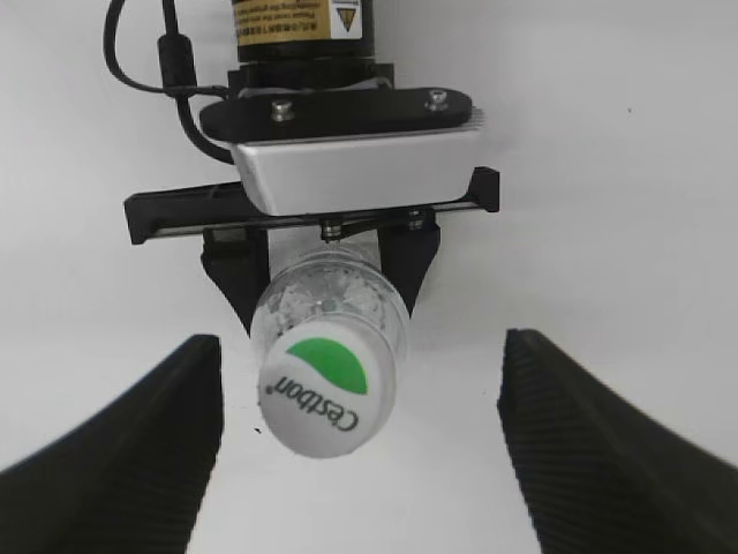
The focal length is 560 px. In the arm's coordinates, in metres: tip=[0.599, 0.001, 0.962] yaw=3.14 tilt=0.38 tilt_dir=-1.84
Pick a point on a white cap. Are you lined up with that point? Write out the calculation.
White cap: at (329, 391)
Going straight down, the gripper lands at: (358, 357)
Offset right in the image ≈ -0.007 m
Offset up in the image ≈ -0.008 m
Image right, in the arm's axes = (cos(yaw), sin(yaw)) = (cos(3.14), sin(3.14)) = (-1.000, 0.002)
Image up, in the arm's axes = (-sin(yaw), cos(yaw)) = (-0.002, -1.000)
Move = offset right * image right + offset up * image up = -0.007 * (-1.000, 0.002) + (-0.008) * (-0.002, -1.000) = (0.007, 0.008) m
Goal = tip + move = (0.599, 0.001) + (0.007, 0.008) = (0.606, 0.009) m
Length of the move = sqrt(0.007^2 + 0.008^2) = 0.011 m
Lined up (within 0.02 m)? 0.011 < 0.02, so yes
